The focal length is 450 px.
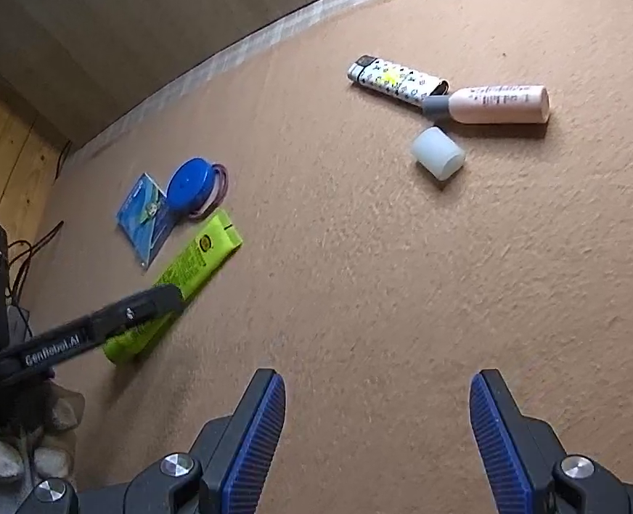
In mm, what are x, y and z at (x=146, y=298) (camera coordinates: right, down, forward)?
(-109, 26, 272)

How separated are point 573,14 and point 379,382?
0.26 metres

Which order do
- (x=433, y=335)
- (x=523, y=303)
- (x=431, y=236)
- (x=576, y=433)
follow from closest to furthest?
(x=576, y=433) < (x=523, y=303) < (x=433, y=335) < (x=431, y=236)

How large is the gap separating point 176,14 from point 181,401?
412 millimetres

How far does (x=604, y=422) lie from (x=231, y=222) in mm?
279

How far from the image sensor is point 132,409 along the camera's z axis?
0.34 metres

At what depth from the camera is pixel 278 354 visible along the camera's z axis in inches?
10.31

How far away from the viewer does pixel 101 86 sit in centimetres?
56.4

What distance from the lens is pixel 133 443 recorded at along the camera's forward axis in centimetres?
32.1

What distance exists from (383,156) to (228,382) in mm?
174

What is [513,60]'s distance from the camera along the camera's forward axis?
237 millimetres

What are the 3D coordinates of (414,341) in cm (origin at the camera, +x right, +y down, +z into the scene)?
(4.7, 4.1, 21.3)

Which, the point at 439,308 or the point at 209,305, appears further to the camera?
the point at 209,305

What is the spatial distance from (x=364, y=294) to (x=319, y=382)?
54 mm

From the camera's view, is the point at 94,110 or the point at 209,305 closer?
the point at 209,305

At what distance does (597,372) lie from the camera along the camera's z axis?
15.5 centimetres

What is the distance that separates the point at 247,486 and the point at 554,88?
0.24m

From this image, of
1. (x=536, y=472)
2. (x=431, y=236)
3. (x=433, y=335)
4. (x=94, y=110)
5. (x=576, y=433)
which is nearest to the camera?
(x=536, y=472)

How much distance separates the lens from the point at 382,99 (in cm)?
28.9

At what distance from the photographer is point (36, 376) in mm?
239

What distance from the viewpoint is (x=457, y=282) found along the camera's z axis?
0.21 metres

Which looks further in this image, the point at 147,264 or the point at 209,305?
the point at 147,264

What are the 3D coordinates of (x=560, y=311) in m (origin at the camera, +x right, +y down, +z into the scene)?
(0.106, 0.024, 0.175)
